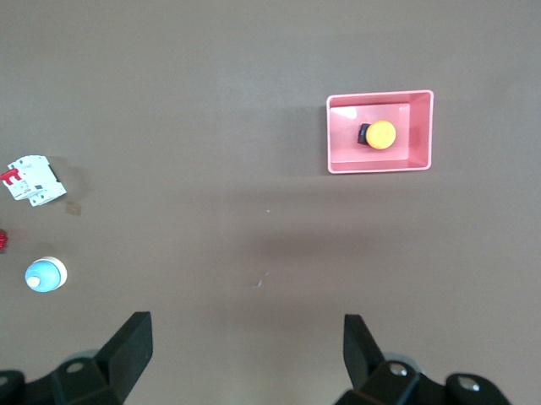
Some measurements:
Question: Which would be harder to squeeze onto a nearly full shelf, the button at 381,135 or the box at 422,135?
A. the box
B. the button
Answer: A

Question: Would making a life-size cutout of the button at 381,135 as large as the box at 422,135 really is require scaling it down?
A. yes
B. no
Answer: B

